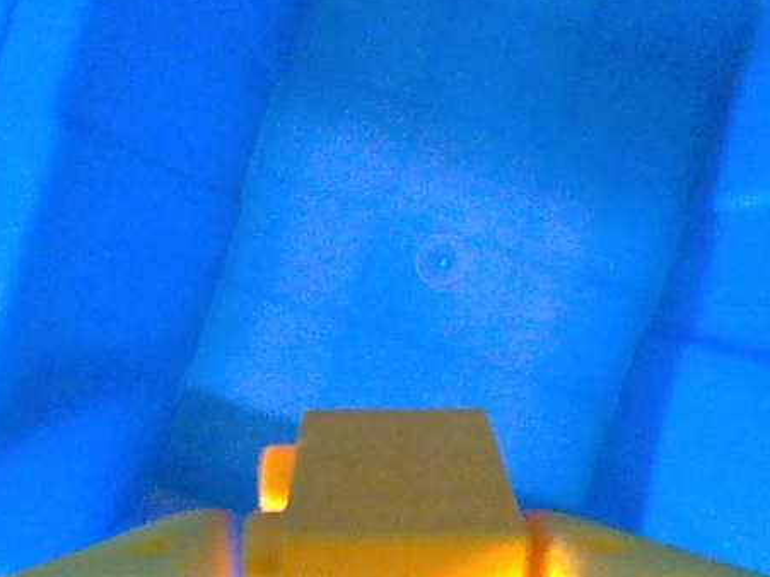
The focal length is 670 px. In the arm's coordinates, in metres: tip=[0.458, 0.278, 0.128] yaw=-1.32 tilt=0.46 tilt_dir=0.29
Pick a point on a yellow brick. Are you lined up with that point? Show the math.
Yellow brick: at (393, 504)
Going straight down, the gripper lands at: (374, 545)
Error right in the image ≈ 0.003 m
Error up in the image ≈ 0.008 m
Image right, in the arm's axes = (cos(yaw), sin(yaw)) = (cos(-1.32), sin(-1.32)) = (0.248, -0.969)
Image up, in the arm's axes = (-sin(yaw), cos(yaw)) = (0.969, 0.248)
Move = error right × image right + error up × image up = 0.003 × (0.248, -0.969) + 0.008 × (0.969, 0.248) = (0.008, -0.001) m
Goal = tip + move = (0.458, 0.278) + (0.008, -0.001) = (0.466, 0.277) m
Length of the move = √(0.008² + (-0.001)²) = 0.008 m
Lined up (within 0.02 m)? 0.008 < 0.02, so yes
